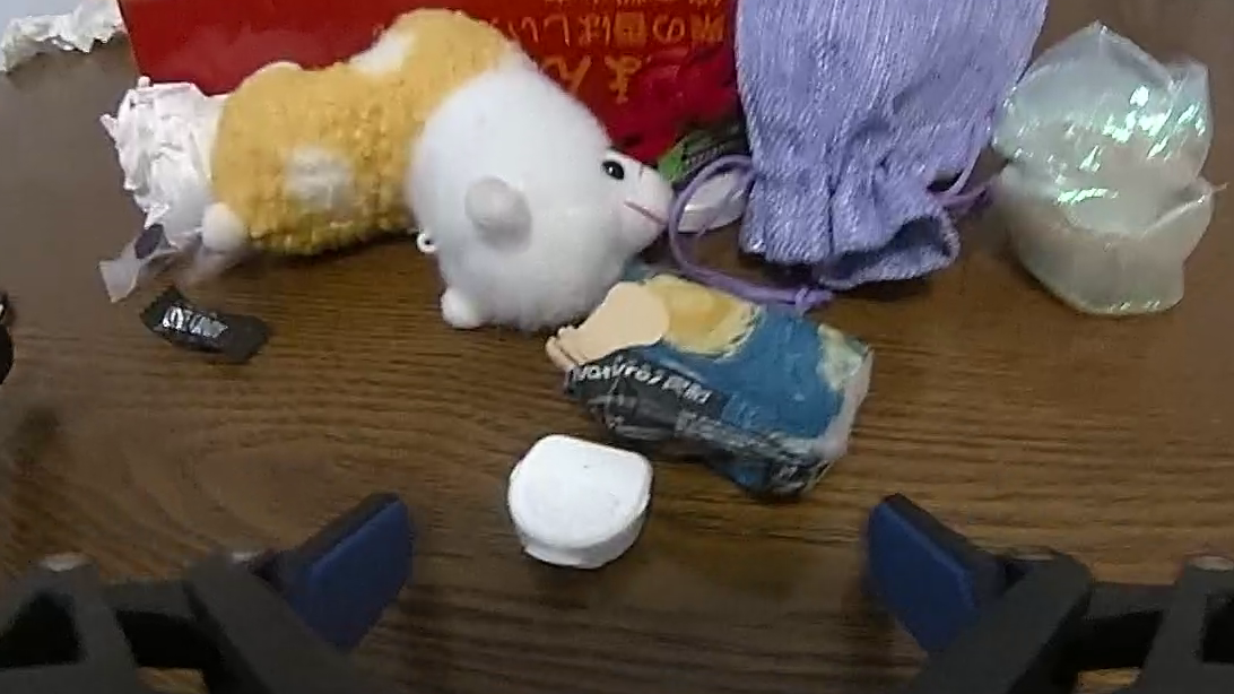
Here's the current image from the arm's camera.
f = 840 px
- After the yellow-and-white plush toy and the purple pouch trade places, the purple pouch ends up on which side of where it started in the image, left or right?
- Left
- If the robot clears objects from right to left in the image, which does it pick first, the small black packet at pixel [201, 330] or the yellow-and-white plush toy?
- The yellow-and-white plush toy
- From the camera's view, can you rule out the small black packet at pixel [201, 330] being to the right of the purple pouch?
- Yes
